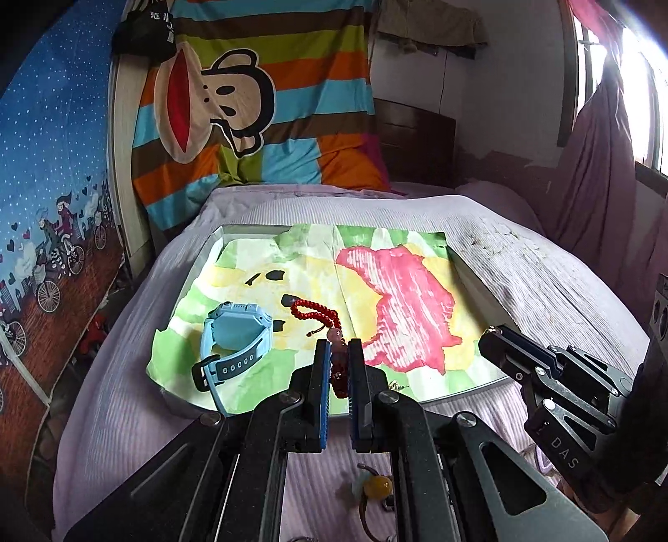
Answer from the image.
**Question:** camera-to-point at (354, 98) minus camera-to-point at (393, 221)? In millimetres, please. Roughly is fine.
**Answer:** Around 727 mm deeper.

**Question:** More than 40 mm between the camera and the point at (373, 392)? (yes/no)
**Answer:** yes

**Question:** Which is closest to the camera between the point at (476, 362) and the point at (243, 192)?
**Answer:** It's the point at (476, 362).

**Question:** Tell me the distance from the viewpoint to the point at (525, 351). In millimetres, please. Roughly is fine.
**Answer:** About 120 mm from the camera.

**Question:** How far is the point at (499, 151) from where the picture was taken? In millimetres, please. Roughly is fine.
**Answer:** 1137 mm.

